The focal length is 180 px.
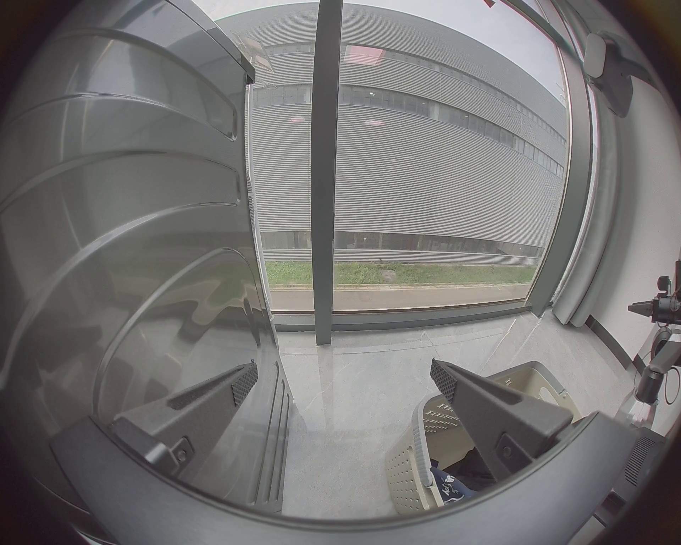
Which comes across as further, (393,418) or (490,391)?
(393,418)

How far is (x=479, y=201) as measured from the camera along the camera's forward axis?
0.680 metres

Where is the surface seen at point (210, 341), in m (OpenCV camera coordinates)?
(-0.134, 0.072, 0.161)

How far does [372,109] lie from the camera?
0.508m

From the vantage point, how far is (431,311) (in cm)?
92.0

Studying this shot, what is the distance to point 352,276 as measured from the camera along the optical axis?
2.699ft

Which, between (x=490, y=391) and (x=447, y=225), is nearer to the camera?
(x=490, y=391)

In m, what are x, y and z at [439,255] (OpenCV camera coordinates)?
(0.468, -0.078, 0.801)

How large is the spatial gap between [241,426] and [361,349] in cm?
63.1

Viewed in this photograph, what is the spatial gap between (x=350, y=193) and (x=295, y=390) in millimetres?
744

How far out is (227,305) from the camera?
0.656 feet

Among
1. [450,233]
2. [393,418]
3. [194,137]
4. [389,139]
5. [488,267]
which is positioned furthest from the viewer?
[488,267]

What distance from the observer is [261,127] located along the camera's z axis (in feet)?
1.625

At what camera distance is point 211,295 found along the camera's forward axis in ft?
0.554

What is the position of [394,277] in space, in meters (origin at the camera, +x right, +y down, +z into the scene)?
(0.257, 0.025, 0.841)

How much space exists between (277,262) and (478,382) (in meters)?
0.757

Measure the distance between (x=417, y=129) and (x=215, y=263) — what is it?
2.499 feet

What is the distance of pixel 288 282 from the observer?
0.792m

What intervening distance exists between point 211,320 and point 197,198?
4.83 inches

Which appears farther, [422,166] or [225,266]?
[422,166]

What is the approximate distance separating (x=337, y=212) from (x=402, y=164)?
30.8 centimetres

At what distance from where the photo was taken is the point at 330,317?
71.2 centimetres

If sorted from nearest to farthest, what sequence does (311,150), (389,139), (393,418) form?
(311,150) → (393,418) → (389,139)
